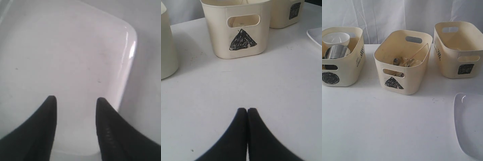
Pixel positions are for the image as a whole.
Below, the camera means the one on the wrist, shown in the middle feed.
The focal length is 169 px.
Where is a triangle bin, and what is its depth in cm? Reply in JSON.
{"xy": [238, 44], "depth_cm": 44.1}
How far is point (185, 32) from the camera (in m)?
0.632
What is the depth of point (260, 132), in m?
0.084
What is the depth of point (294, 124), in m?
0.290
